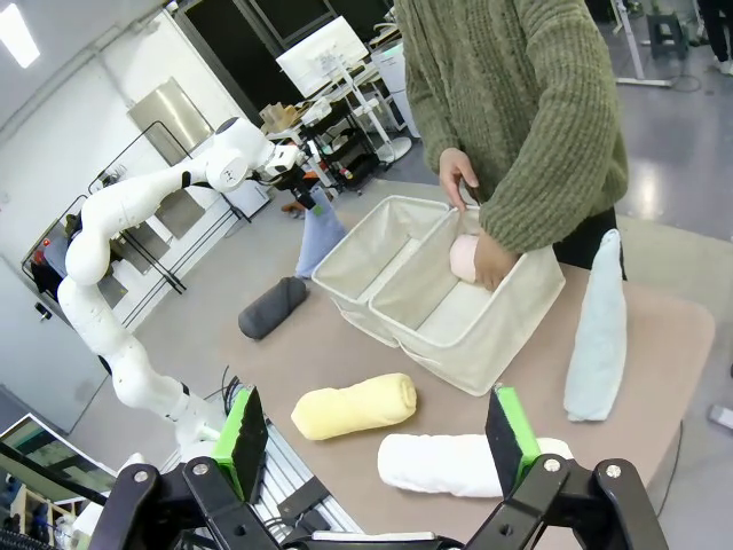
- Could you check which is nearer to the camera, the spot at pixel (221,350) or the spot at pixel (521,300)?
- That would be the spot at pixel (521,300).
- What depth does the camera see the spot at pixel (134,172) at (metres)?
- I'd estimate 3.70 meters.
- what is distance of the spot at pixel (151,276) to the camera
Answer in metres.
- 4.02 meters from the camera.
- distance from camera to the spot at pixel (349,39) (metres)?
- About 3.28 meters.
- Which is closer: the spot at pixel (30,282), the spot at pixel (268,56)?
- The spot at pixel (30,282) is closer to the camera.
- Find the real distance, not the image one, between the spot at pixel (268,56) and the spot at pixel (134,172). Answer in metres.
- 1.99 meters
- How far do you reckon the spot at pixel (221,350) is from the spot at pixel (30,282) (metres)?
- Looks like 3.49 meters.
